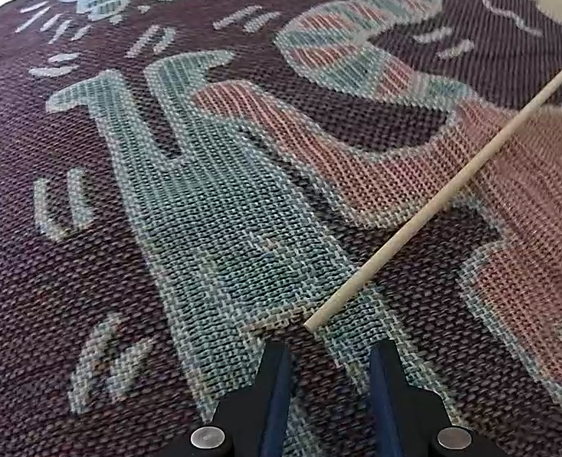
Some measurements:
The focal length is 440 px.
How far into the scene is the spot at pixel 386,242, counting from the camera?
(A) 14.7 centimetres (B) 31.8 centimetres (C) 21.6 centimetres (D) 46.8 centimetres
A
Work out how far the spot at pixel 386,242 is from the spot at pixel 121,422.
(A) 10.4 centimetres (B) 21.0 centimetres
A
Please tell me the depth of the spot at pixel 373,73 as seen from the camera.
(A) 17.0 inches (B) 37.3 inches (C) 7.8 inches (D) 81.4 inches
C
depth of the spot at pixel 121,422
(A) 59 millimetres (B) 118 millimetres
B
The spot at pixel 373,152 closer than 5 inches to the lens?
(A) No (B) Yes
A
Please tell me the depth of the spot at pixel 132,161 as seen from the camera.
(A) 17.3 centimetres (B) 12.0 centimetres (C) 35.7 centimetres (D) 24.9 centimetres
A
